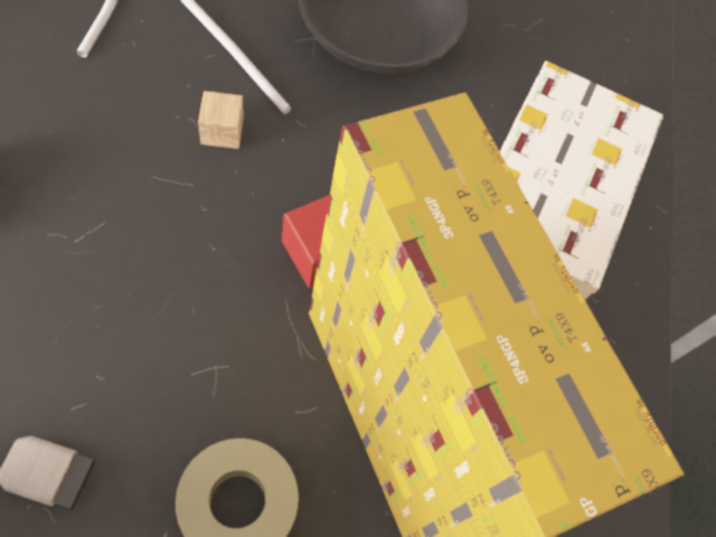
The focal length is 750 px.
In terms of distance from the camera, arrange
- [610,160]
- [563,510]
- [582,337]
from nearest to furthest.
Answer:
1. [563,510]
2. [582,337]
3. [610,160]

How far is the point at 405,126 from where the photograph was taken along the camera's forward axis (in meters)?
0.313

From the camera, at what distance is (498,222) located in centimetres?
29.8

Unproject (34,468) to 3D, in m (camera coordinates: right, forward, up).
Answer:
(-0.183, 0.422, -0.113)

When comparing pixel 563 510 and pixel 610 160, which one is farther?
pixel 610 160

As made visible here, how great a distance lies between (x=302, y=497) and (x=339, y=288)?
136mm

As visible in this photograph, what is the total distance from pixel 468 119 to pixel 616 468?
0.497 ft

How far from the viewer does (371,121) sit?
0.312 meters

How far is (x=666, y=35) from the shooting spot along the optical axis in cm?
64.9

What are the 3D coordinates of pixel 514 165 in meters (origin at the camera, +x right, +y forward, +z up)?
(0.102, 0.489, 0.068)

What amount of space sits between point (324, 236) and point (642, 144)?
0.250 meters

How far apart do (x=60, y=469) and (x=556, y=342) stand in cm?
29.5

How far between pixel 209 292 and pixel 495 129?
255 mm

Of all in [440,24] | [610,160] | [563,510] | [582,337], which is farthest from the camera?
[440,24]

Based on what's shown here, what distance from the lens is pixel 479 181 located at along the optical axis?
306 millimetres

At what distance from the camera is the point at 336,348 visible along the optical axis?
17.80 inches

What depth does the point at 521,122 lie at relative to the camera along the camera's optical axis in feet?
1.657

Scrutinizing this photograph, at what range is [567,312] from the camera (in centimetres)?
28.5

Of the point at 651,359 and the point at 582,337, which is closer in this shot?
the point at 582,337

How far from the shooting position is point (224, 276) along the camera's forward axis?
50.0 cm

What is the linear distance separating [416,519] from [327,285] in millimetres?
135

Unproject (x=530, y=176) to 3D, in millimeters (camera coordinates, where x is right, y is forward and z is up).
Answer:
(112, 487, 60)
